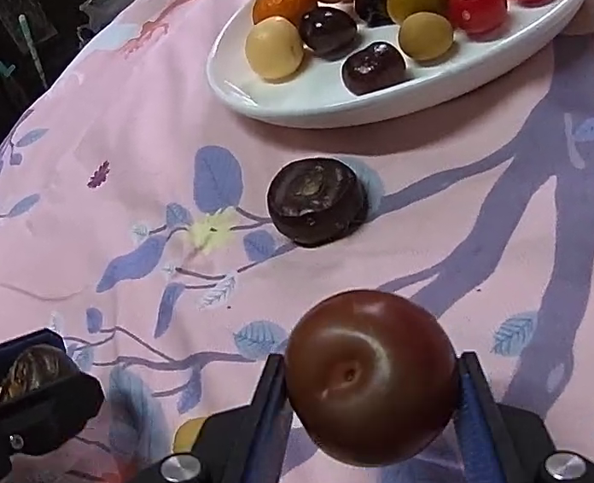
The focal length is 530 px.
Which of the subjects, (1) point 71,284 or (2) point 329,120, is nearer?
(2) point 329,120

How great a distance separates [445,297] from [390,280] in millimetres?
25

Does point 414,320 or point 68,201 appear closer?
point 414,320

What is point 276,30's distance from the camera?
0.308 m

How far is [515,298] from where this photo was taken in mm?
165

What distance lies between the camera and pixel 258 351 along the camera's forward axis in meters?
0.206

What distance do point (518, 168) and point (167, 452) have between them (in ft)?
0.600

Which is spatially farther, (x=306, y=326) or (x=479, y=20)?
(x=479, y=20)

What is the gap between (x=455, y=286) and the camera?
181mm

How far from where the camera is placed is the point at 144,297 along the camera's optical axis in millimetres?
263

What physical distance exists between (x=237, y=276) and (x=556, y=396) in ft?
0.488

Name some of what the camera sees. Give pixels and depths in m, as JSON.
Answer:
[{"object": "dark tomato", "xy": [372, 375], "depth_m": 0.102}]

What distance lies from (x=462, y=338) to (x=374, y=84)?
140 millimetres

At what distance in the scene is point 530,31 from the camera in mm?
198

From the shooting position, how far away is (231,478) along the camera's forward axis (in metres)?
0.081

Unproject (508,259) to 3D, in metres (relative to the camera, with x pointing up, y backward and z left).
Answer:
(-0.007, -0.175, -0.074)

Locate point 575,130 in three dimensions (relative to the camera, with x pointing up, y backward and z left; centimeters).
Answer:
(4.7, -19.2, -11.4)

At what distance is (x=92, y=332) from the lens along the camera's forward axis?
26.9 centimetres
